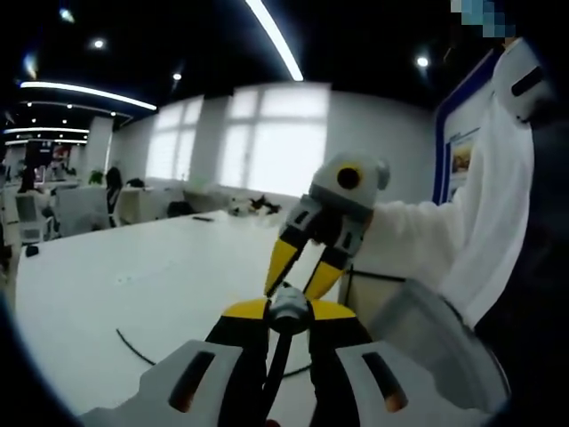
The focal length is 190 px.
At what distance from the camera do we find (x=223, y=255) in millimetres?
775

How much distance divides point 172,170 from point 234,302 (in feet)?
10.613

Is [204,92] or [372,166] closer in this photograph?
[372,166]

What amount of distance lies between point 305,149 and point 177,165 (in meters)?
2.226

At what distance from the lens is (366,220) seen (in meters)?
0.207

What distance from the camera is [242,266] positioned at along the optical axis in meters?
0.710

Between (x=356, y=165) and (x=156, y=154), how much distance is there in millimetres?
4004

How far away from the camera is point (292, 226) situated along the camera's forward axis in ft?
0.597

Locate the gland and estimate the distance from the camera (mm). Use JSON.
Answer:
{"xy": [289, 307], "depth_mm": 91}

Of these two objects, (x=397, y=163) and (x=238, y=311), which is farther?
(x=397, y=163)

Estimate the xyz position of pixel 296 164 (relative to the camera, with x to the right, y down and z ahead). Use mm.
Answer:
(120, -654, 2326)

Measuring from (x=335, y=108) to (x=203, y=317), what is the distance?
2490 mm

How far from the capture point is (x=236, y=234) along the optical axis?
112.4cm

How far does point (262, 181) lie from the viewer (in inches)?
97.46

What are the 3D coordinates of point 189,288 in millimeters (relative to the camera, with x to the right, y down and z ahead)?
(-291, 218, 481)

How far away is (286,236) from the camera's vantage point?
6.92 inches

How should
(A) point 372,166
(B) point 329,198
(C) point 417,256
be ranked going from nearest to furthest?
(A) point 372,166 < (B) point 329,198 < (C) point 417,256

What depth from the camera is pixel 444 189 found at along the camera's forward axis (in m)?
1.575
